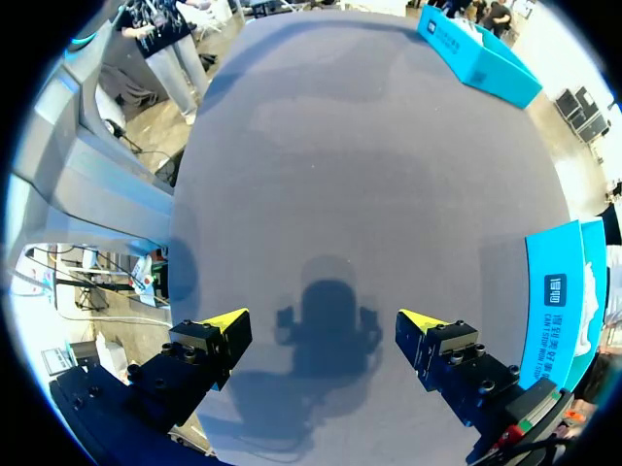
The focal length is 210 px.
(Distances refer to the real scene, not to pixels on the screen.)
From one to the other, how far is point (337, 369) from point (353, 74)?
1.731 feet

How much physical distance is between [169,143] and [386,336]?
6.448ft

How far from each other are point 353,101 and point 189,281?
0.409 metres

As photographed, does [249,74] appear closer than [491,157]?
No

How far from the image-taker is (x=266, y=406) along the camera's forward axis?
223 millimetres

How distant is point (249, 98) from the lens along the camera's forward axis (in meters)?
0.319

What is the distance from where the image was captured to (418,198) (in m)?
0.269

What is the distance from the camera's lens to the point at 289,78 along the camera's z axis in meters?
0.326

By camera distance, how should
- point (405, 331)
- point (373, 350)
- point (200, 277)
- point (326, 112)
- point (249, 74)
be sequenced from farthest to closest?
1. point (249, 74)
2. point (326, 112)
3. point (200, 277)
4. point (373, 350)
5. point (405, 331)

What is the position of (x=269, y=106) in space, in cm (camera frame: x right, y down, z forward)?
(-10.1, -24.5, 31.1)

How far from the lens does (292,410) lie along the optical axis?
0.222m

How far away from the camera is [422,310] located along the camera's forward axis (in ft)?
0.793

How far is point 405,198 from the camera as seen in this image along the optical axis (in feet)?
0.884

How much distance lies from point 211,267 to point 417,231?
0.297 meters

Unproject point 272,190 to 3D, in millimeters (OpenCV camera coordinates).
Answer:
(-74, -68, 279)

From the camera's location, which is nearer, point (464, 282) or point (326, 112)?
point (464, 282)

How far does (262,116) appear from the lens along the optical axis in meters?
0.307
